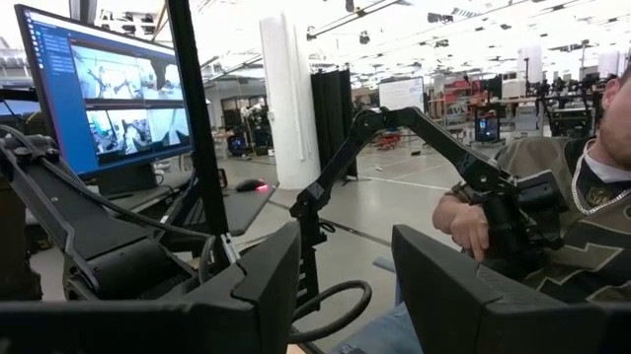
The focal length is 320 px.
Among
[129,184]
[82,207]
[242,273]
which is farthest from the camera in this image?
[129,184]

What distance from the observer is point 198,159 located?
63.1 cm

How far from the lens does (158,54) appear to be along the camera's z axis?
3.297 ft

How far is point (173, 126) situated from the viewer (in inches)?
42.13

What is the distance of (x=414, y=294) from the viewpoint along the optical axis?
0.287 feet

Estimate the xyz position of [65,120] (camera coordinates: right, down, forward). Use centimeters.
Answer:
(-57.9, -13.0, 73.8)

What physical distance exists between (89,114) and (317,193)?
23.56 inches

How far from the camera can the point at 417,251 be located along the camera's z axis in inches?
3.33

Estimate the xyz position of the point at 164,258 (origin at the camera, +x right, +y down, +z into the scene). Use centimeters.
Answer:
(-14.5, 7.9, 30.6)

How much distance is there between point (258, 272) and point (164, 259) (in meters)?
0.277

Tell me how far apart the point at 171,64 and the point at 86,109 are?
0.354 metres

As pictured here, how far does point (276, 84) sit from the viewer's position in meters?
3.616

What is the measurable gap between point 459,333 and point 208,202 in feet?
2.114

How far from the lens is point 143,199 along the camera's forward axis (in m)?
0.902

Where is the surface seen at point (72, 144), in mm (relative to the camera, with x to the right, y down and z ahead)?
(-579, -78, 759)

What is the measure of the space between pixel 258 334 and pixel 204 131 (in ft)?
2.019

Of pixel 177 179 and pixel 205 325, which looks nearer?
pixel 205 325

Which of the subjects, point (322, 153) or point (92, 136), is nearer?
point (92, 136)

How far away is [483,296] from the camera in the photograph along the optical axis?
6.0 centimetres

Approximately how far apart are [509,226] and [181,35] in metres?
0.614

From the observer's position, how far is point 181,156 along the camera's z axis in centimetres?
119.5

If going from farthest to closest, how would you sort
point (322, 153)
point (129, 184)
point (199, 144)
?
point (322, 153), point (129, 184), point (199, 144)

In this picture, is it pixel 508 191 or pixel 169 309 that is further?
pixel 508 191
